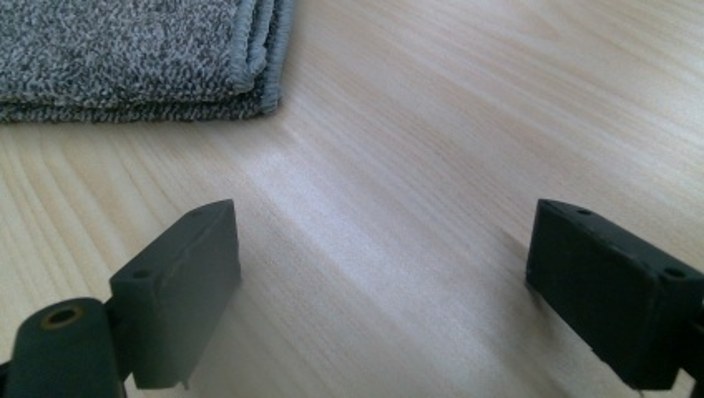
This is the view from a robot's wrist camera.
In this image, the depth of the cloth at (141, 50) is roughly one hundred thirteen millimetres.
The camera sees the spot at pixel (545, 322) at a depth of ninety-four millimetres.
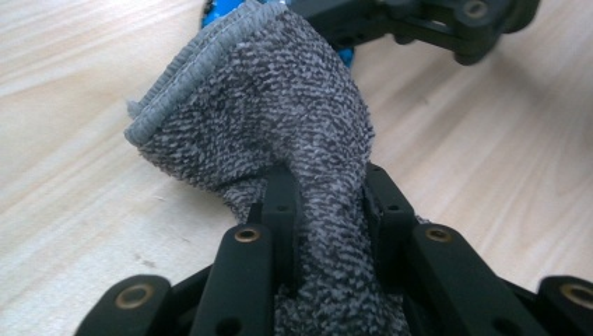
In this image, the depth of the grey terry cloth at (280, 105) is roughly eighty millimetres.
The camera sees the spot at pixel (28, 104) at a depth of one hundred twenty-two millimetres.
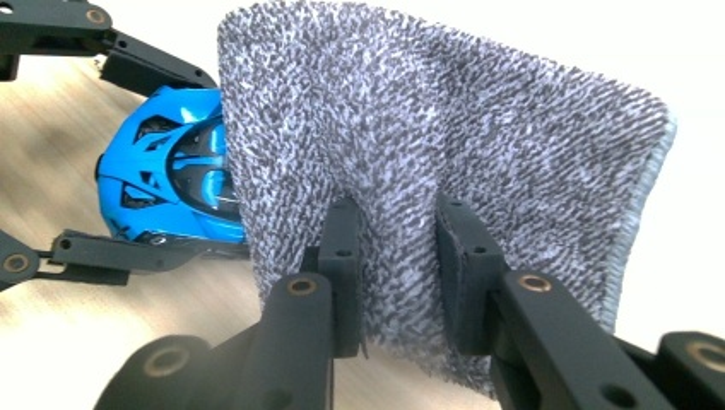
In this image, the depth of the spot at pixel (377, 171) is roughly eighty-six millimetres.
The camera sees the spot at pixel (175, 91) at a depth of one hundred forty-four millimetres.
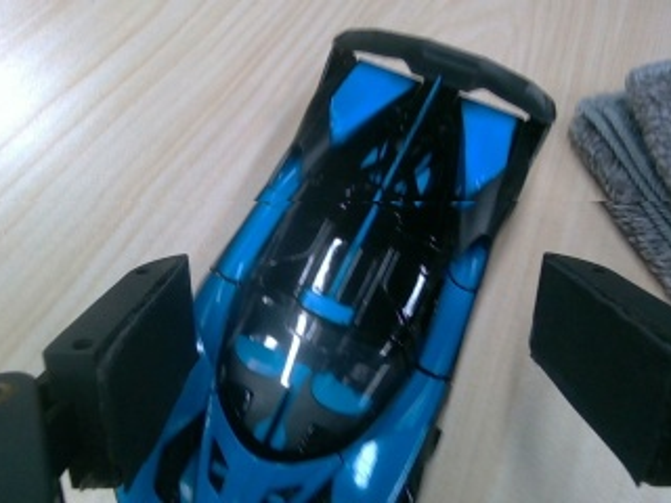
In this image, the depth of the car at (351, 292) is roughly ninety-seven millimetres.
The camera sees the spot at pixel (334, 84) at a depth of one hundred twenty-nine millimetres.
